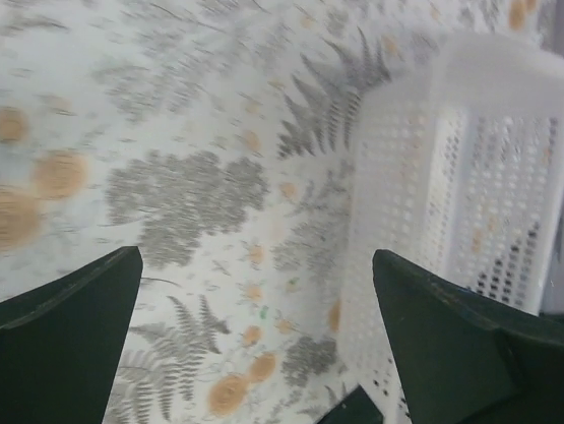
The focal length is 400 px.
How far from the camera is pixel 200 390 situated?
33.8 cm

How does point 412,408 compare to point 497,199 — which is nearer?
point 412,408

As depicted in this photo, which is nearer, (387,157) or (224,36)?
(224,36)

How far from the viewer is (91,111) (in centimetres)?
24.3

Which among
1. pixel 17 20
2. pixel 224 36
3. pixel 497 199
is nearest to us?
pixel 17 20

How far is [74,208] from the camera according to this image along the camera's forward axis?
0.248 meters

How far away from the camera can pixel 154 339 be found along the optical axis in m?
0.302

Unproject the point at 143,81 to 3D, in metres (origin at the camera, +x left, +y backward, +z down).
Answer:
(0.092, -0.258, -0.086)

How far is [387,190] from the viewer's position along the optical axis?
0.340 meters

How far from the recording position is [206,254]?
0.314 m

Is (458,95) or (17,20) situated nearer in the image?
(17,20)

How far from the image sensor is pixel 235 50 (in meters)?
0.294

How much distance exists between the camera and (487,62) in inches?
13.19

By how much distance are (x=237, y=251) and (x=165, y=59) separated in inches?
6.21

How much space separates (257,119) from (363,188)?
5.01 inches

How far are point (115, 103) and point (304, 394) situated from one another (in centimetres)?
33.8

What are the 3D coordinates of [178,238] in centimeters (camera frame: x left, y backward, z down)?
(7.8, -29.6, 2.0)

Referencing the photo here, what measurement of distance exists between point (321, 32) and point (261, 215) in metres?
0.164

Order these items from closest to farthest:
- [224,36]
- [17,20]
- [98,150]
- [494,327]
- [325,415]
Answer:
[494,327], [17,20], [98,150], [224,36], [325,415]

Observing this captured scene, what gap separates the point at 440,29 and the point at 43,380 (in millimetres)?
478

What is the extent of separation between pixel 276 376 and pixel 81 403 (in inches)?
12.36

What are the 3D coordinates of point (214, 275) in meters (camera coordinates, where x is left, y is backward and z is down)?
(0.055, -0.323, 0.051)

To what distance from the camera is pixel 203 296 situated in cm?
32.0
